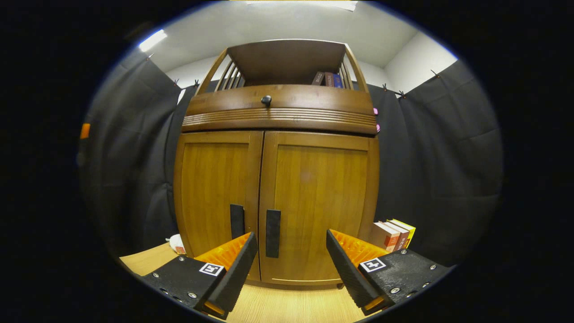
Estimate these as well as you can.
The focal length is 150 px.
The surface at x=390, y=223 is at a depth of 492 mm.
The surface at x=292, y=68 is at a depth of 718 mm.
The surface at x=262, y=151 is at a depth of 355 mm.
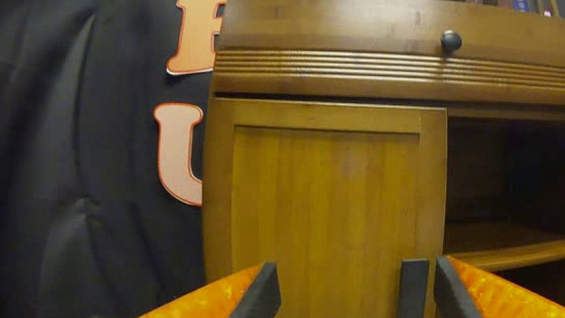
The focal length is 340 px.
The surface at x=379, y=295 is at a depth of 366 mm.
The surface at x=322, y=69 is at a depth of 362 mm.
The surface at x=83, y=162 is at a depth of 903 mm.
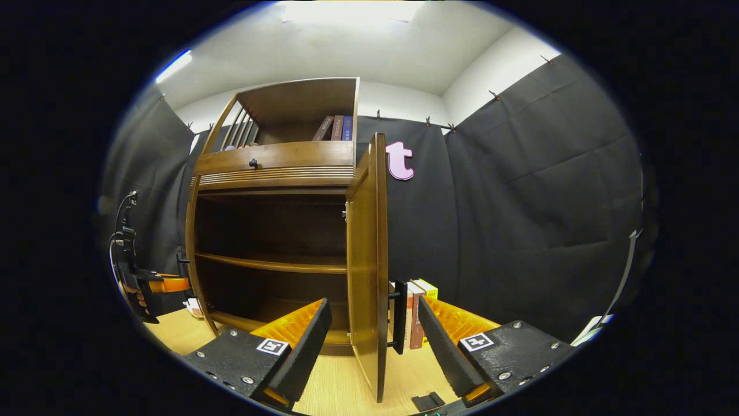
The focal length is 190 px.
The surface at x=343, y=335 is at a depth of 490 mm.
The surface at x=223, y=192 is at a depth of 455 mm.
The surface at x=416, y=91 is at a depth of 2268 mm.
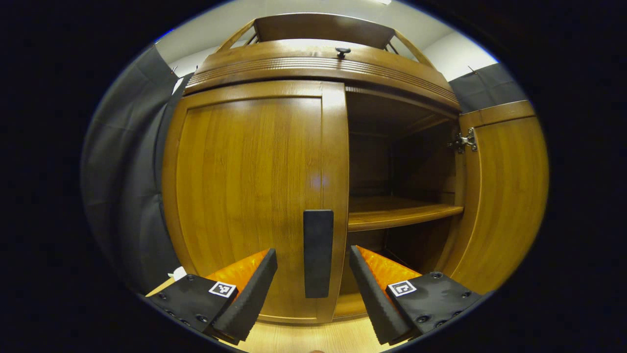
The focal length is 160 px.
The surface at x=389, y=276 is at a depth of 81 mm.
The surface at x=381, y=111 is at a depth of 285 mm.
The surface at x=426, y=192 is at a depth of 335 mm.
